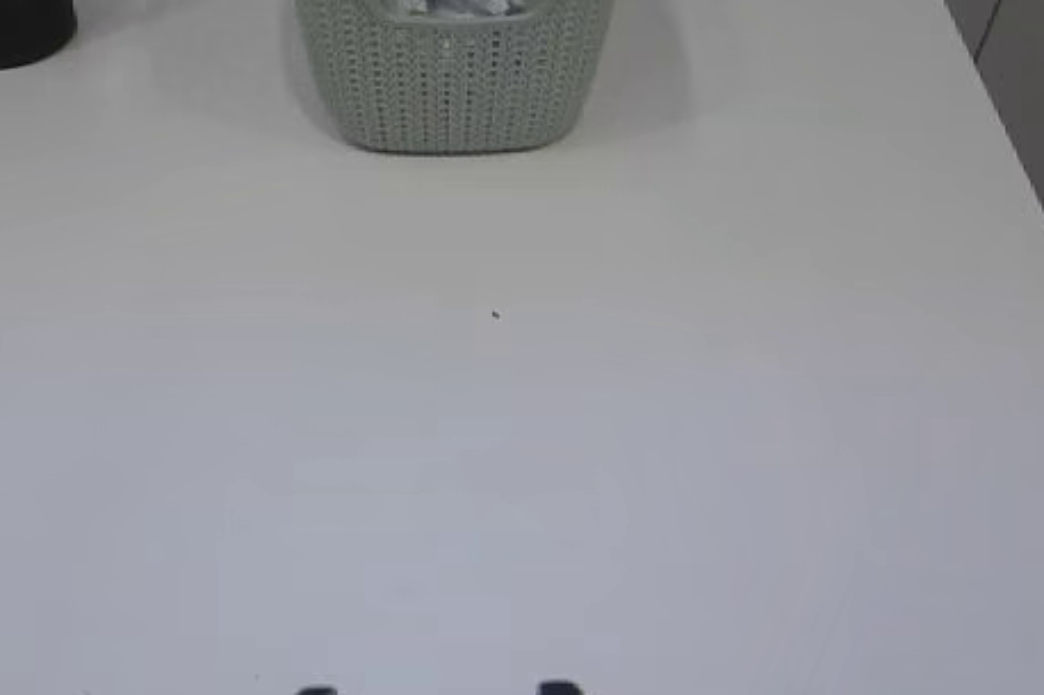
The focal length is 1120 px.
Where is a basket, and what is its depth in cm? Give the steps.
Position in the image: (409, 83)
Edges: (313, 67), (593, 67)
Size in the image = 593 - 313 = 280 px
Actual size ≈ 13.1 cm
Depth = focal length × actual size / size in the image = 1120 × 13.1 / 280 = 52.4 cm
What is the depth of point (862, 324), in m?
0.477
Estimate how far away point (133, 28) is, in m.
0.623
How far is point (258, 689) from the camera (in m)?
0.369
